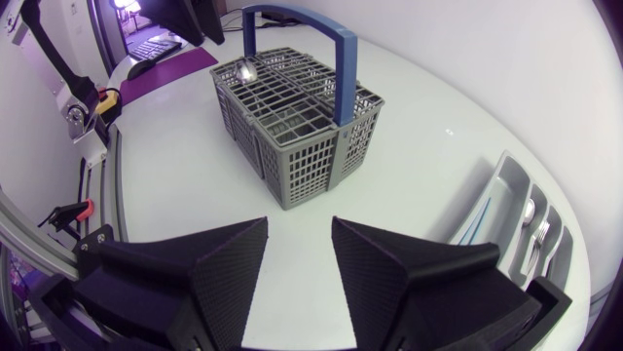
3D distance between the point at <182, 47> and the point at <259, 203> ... 0.843 m
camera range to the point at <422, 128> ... 0.406 m
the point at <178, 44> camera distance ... 0.717 m
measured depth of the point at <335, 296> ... 0.212 m
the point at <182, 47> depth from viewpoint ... 0.745 m
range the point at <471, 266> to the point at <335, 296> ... 0.205 m
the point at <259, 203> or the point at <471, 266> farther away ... The point at <259, 203>
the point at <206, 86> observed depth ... 0.500 m
